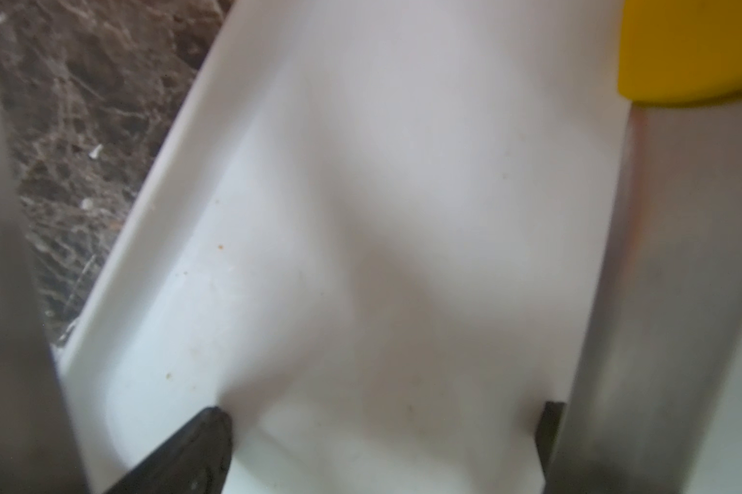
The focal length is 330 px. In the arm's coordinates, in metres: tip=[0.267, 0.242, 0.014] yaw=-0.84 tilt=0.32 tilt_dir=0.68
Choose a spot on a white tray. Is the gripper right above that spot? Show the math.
White tray: pixel (349, 277)
Going straight down, the gripper lands at: (386, 415)
Error right in the picture ~ -0.011 m
Error up in the picture ~ 0.040 m
Picture right, in the arm's axes = (cos(yaw), sin(yaw)) = (cos(-0.84), sin(-0.84)) = (0.667, -0.745)
Picture up, in the arm's axes = (-sin(yaw), cos(yaw)) = (0.745, 0.667)
Move = error right * picture right + error up * picture up = -0.011 * (0.667, -0.745) + 0.040 * (0.745, 0.667) = (0.022, 0.035) m
New position = tip + move = (0.267, 0.242) + (0.022, 0.035) = (0.289, 0.277) m
Length of the move = sqrt(0.022**2 + 0.035**2) = 0.041 m
Lined up (within 0.02 m)? 0.041 >= 0.02, so no
